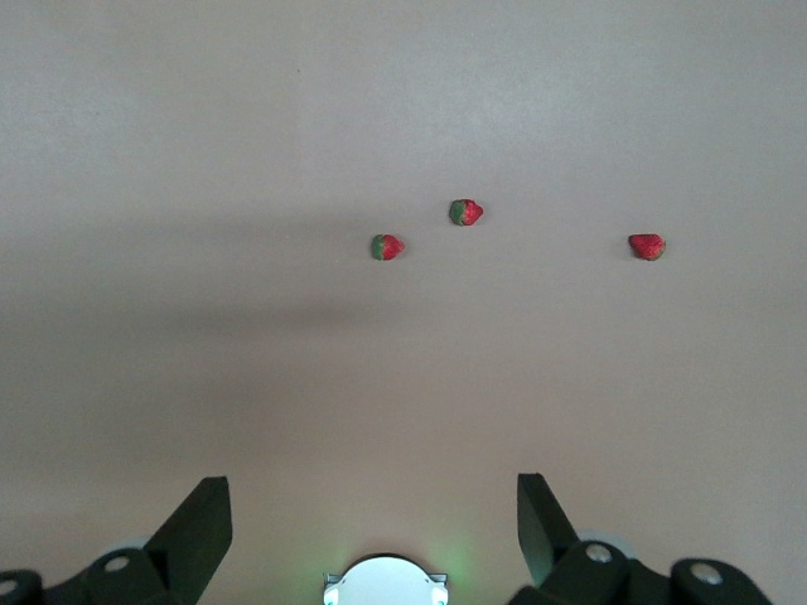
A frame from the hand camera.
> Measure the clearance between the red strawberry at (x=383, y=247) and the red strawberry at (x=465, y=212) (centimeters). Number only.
6.4
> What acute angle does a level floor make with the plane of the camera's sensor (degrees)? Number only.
17
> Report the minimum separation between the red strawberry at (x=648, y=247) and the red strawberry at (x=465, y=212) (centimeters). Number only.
18.6
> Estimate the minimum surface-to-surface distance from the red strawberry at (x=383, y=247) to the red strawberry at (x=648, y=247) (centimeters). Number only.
27.4
